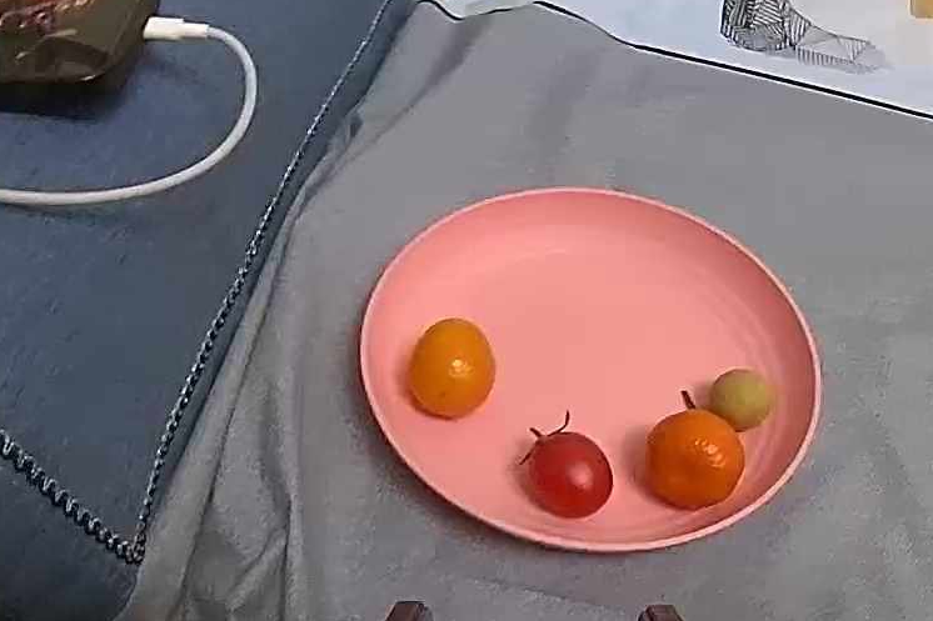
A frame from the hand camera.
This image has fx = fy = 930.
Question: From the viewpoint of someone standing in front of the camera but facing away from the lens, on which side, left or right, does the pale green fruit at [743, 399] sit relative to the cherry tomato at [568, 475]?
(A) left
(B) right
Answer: B

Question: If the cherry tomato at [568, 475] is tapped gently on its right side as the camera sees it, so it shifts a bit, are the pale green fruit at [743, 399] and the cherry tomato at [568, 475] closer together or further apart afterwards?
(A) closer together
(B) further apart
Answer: B

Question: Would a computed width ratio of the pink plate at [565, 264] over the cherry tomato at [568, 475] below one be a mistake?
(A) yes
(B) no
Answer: A

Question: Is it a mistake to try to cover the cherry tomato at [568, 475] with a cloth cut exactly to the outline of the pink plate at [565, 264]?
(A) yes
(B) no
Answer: B

